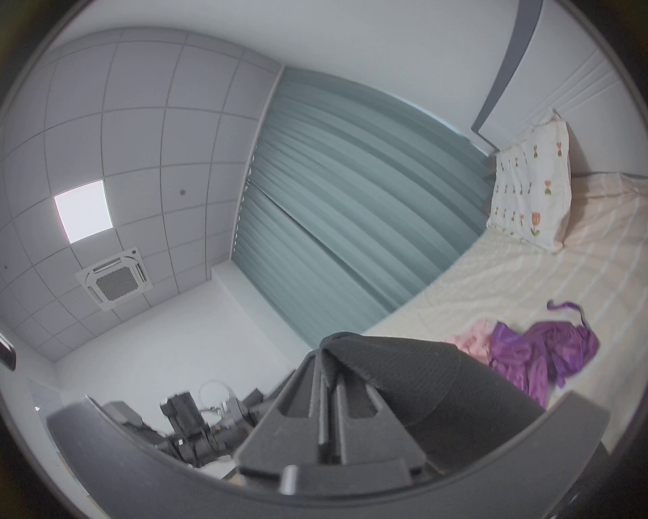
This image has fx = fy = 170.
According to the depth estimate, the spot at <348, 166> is 1.50 m from the camera.
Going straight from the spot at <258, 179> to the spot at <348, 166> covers 1.35 m.
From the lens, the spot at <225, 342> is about 2.58 m away.
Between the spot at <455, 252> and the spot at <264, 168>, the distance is 2.35 m.
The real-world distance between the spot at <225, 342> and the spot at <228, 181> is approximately 2.55 m.
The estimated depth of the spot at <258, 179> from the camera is 2.19 m.
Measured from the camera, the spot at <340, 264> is 1.93 m away.
